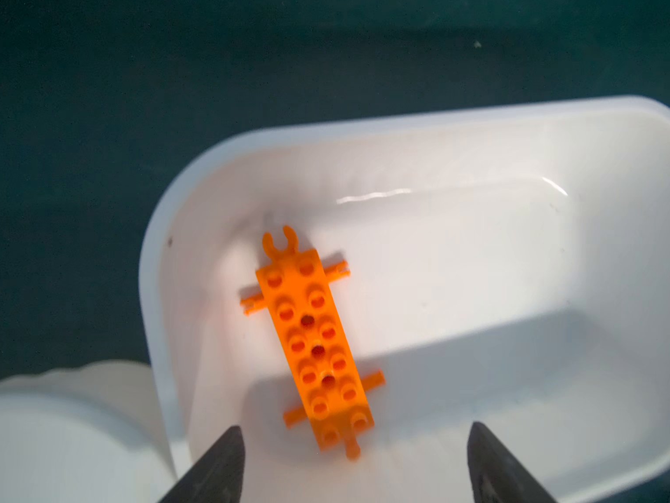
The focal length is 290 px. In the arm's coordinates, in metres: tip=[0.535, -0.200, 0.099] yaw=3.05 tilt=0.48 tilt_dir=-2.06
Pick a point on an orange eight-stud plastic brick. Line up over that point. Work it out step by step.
Orange eight-stud plastic brick: at (295, 279)
Going straight down, the gripper lands at: (335, 360)
Offset right in the picture ≈ -0.020 m
Offset up in the picture ≈ 0.038 m
Picture right, in the arm's axes = (cos(yaw), sin(yaw)) = (cos(3.05), sin(3.05)) = (-0.996, 0.091)
Picture up, in the arm's axes = (-sin(yaw), cos(yaw)) = (-0.091, -0.996)
Move = offset right × picture right + offset up × picture up = -0.020 × (-0.996, 0.091) + 0.038 × (-0.091, -0.996) = (0.016, -0.040) m
Target = tip + move = (0.535, -0.200) + (0.016, -0.040) = (0.551, -0.240) m
Distance to move = √(0.016² + (-0.040)²) = 0.043 m
Lined up before moving (within 0.02 m)? 0.043 ≥ 0.02, so no
